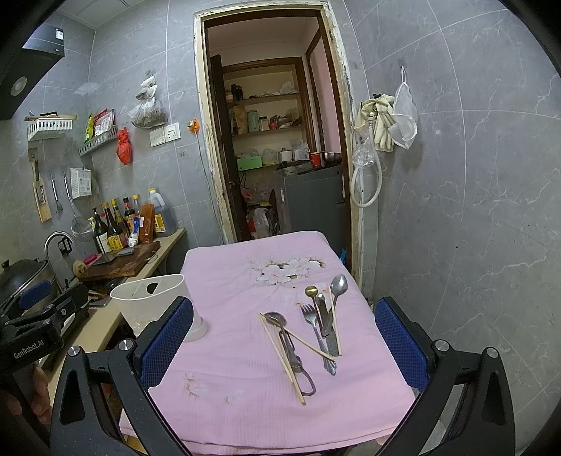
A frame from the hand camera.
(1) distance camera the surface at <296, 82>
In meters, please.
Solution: 1.880
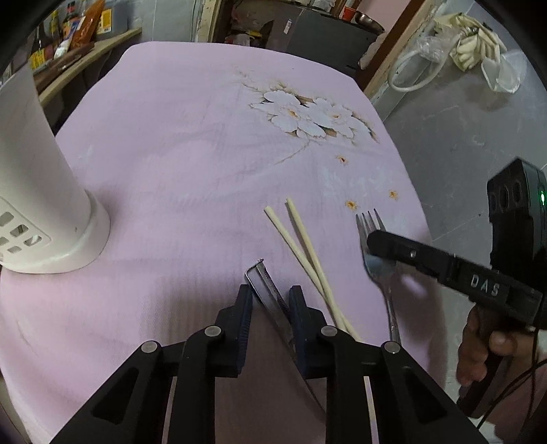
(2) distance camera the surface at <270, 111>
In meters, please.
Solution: 0.215
